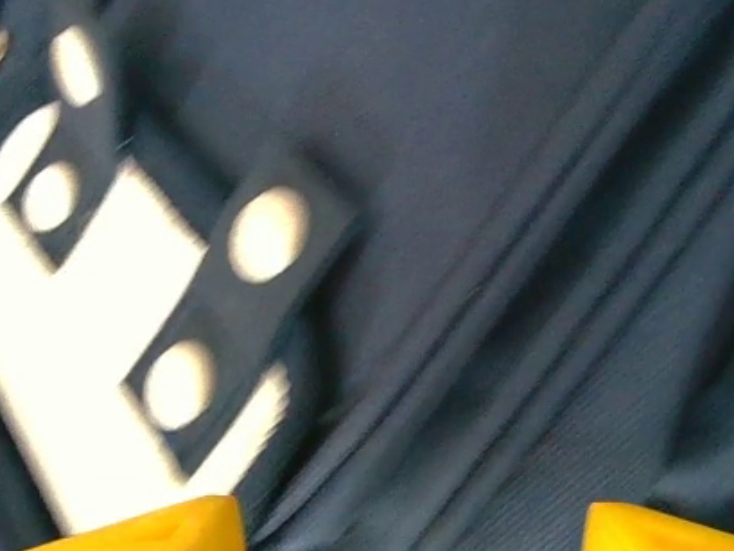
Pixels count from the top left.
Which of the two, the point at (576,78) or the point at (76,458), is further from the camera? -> point at (76,458)
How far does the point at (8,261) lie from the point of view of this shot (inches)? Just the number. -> 6.5
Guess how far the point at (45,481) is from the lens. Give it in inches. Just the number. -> 5.9
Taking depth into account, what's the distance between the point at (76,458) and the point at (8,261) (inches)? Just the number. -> 2.0
